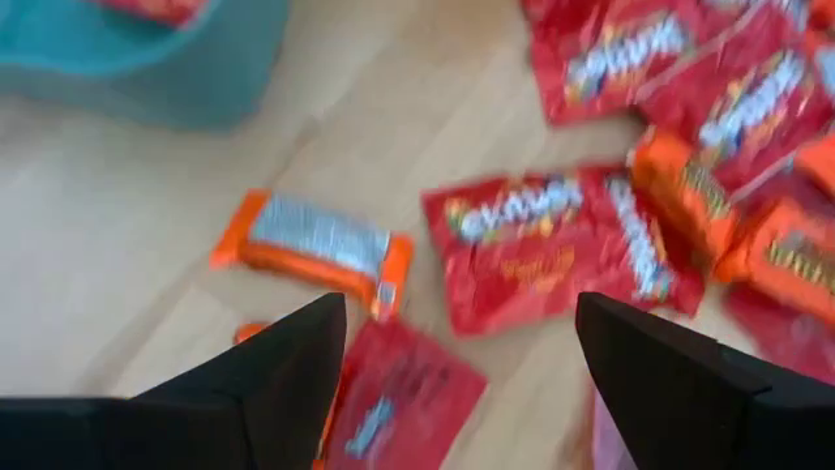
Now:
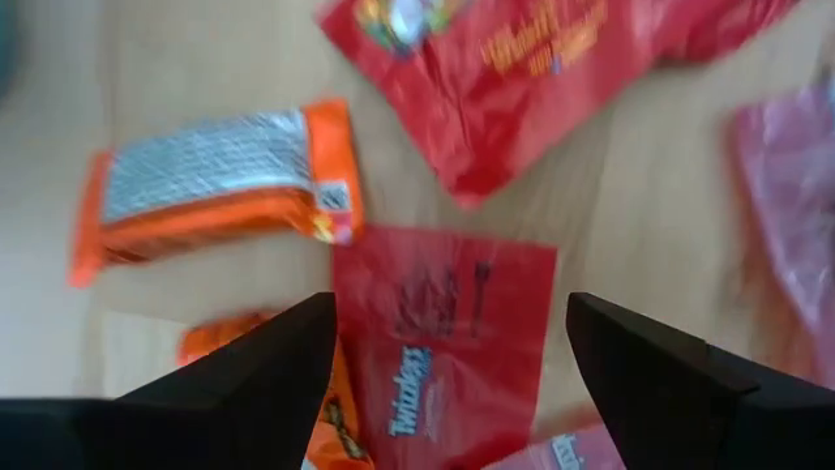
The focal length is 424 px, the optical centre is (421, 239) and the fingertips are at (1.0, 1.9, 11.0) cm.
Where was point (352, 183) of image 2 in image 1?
[399, 289]
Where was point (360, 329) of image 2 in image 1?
[362, 372]
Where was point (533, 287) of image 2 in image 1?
[467, 397]
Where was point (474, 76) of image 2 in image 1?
[491, 272]
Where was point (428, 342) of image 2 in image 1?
[397, 399]
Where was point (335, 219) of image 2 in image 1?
[382, 306]
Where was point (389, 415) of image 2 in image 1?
[351, 434]
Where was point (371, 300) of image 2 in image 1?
[376, 359]
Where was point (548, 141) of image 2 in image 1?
[512, 322]
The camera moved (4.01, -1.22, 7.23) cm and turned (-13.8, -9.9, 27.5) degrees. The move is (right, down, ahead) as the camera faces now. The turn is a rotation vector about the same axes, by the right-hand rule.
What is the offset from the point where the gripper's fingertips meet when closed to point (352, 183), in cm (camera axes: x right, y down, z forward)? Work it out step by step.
Same point in image 1: (399, 289)
Lens distortion: small
Corrected for the turn = (399, 289) rotated by (13.8, 9.9, -27.5) degrees = (472, 177)
Disparity in x = 472 − 352 = 120 px
Pixels from centre = 472 − 421 = 51 px
Depth = (focal length × move right − pixels from centre × move ahead) / disparity = (424 × 4.01 − 51 × 7.23) / 120 = (1700.24 − 368.73) / 120 = 1331.51 / 120 = 11.1 cm
Right of the camera = (x − centre x) × depth / focal length = (352 − 421) × 11.1 / 424 = -1.8 cm
Down from the camera = (y − centre y) × depth / focal length = (183 − 239) × 11.1 / 424 = -1.5 cm
From the fingertips = (right, down, depth) − fingertips = (-1.8, -1.5, 11.1) − (1.0, 1.9, 11.0) = (-2.8, -3.4, 0.1) cm
Would the fingertips close on that exact spot? no
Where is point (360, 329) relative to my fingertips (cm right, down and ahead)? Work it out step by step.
Same point in image 1: (362, 372)
Lens distortion: small
Corrected for the turn = (362, 372) rotated by (13.8, 9.9, -27.5) degrees = (476, 264)
Disparity in x = 476 − 360 = 116 px
Pixels from centre = 476 − 421 = 55 px
Depth = (focal length × move right − pixels from centre × move ahead) / disparity = (424 × 4.01 − 55 × 7.23) / 116 = (1700.24 − 397.65) / 116 = 1302.59 / 116 = 11.2 cm
Right of the camera = (x − centre x) × depth / focal length = (360 − 421) × 11.2 / 424 = -1.6 cm
Down from the camera = (y − centre y) × depth / focal length = (329 − 239) × 11.2 / 424 = 2.4 cm
From the fingertips = (right, down, depth) − fingertips = (-1.6, 2.4, 11.2) − (1.0, 1.9, 11.0) = (-2.6, 0.5, 0.2) cm
Would the fingertips close on that exact spot? maybe
